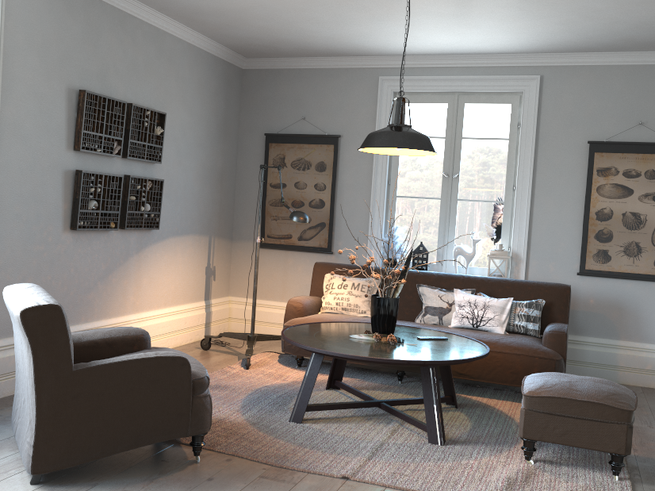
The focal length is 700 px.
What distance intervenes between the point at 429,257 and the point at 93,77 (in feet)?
10.8

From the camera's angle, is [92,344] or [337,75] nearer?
[92,344]

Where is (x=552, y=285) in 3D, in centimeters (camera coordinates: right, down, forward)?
(177, 32, 556)

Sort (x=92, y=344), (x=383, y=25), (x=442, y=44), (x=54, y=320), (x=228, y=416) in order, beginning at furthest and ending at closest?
1. (x=442, y=44)
2. (x=383, y=25)
3. (x=228, y=416)
4. (x=92, y=344)
5. (x=54, y=320)

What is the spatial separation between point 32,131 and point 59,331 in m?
1.91

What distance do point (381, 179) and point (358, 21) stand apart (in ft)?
5.42

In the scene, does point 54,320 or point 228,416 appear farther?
point 228,416

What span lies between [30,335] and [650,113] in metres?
5.07

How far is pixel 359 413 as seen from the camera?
175 inches

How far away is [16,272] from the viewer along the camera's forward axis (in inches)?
172

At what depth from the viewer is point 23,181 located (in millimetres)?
4360

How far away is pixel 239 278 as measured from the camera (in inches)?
280

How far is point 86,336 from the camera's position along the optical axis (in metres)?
3.71

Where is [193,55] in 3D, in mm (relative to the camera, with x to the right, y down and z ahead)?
(-1174, -1671, 6150)

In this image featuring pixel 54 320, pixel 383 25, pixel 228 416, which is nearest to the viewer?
pixel 54 320

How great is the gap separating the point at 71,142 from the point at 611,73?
4.34 metres

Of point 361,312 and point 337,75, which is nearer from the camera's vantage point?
point 361,312

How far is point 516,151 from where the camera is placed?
6.24 m

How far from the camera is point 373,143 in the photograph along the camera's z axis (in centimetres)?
423

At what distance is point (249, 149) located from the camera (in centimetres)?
704

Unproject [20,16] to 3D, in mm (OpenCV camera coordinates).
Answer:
(-1866, -1391, 4235)

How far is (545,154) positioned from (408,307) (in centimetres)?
180

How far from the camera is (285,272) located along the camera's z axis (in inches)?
273
